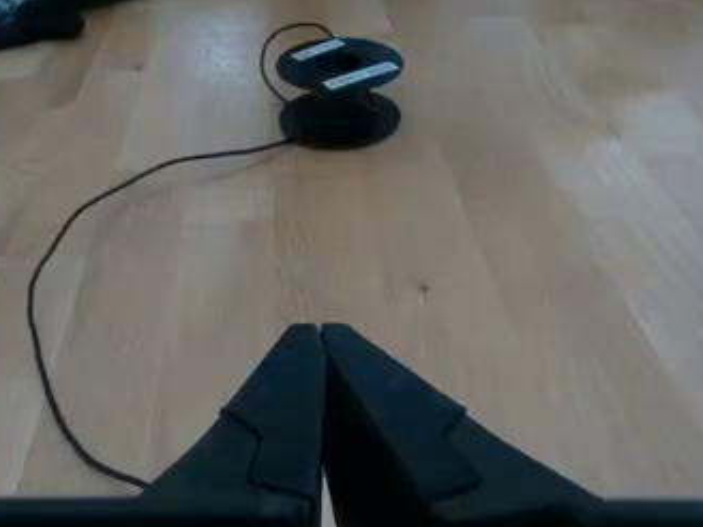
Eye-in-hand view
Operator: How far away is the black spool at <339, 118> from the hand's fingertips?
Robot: I estimate 27.4 cm.
